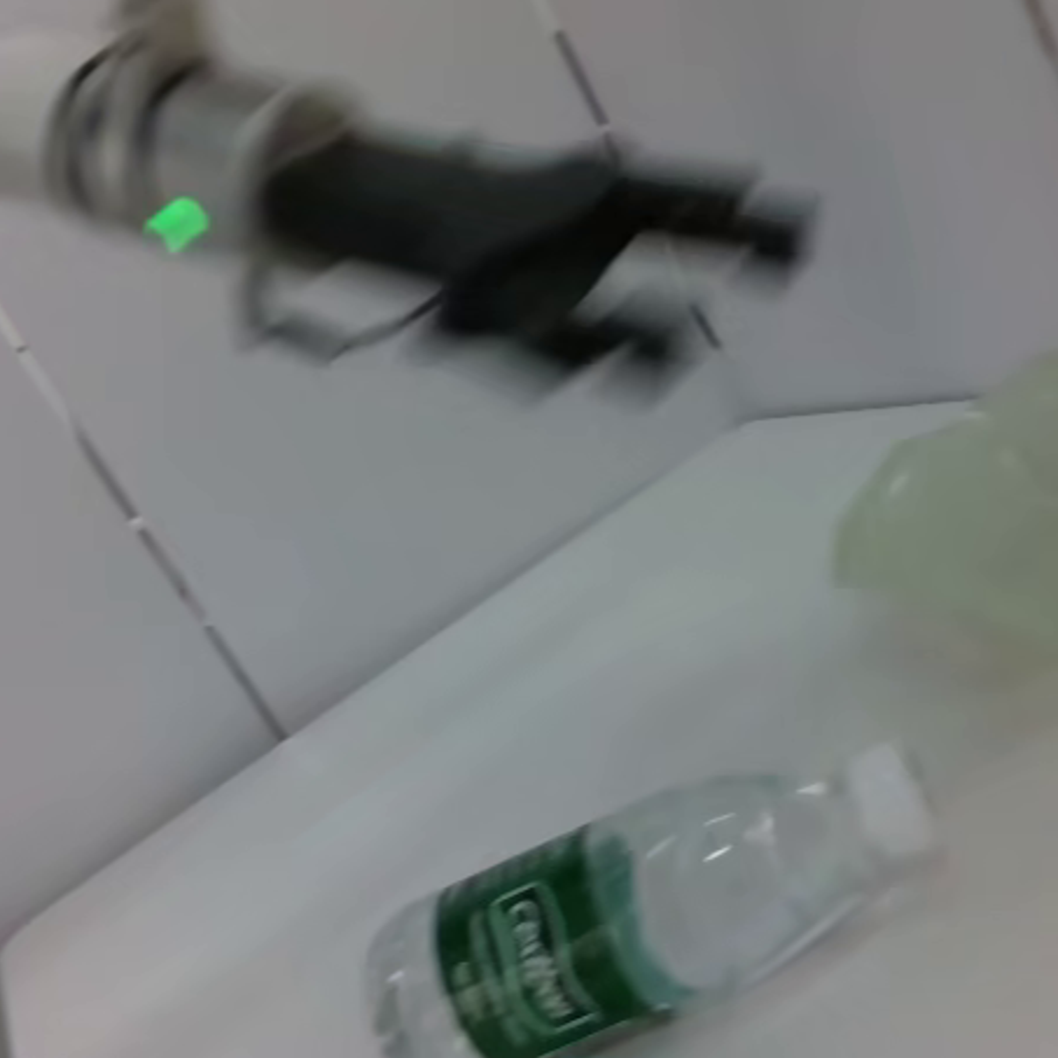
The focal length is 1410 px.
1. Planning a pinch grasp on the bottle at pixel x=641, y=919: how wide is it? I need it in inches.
2 in
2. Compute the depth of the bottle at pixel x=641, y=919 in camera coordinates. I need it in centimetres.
40 cm
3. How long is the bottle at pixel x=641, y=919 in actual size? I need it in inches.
7 in
